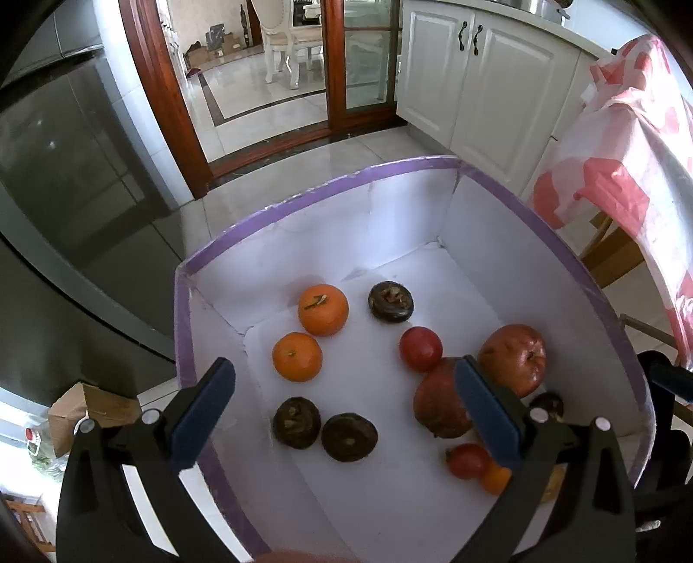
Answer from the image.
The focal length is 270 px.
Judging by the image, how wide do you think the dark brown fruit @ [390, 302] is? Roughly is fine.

about 4 centimeters

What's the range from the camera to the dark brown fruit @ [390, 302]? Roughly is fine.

about 23 centimeters

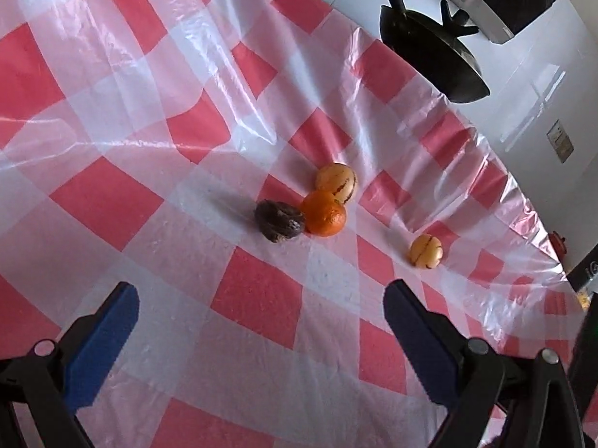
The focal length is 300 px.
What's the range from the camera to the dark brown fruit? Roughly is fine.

about 20 centimeters

